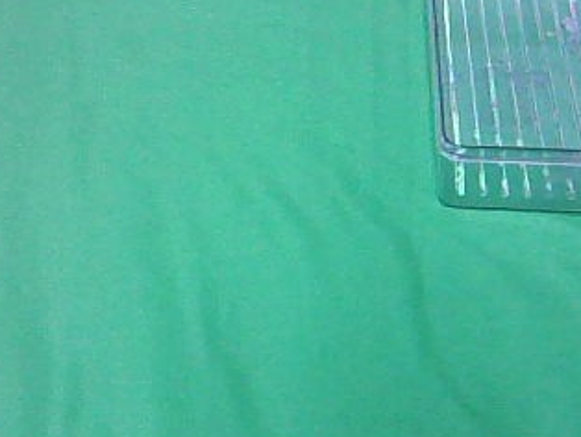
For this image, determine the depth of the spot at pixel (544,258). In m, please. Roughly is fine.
Roughly 0.44 m.
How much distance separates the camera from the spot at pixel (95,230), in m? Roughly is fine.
Roughly 0.45 m.
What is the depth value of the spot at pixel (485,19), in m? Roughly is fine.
Roughly 0.55 m.
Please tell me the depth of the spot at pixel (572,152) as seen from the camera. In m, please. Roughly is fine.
Roughly 0.43 m.
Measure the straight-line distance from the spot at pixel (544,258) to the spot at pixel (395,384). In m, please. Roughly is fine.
Roughly 0.10 m.
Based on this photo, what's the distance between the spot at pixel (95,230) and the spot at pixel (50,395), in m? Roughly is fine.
Roughly 0.09 m.
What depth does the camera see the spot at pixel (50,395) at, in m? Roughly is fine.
Roughly 0.40 m.
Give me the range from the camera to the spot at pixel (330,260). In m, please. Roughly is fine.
Roughly 0.44 m.
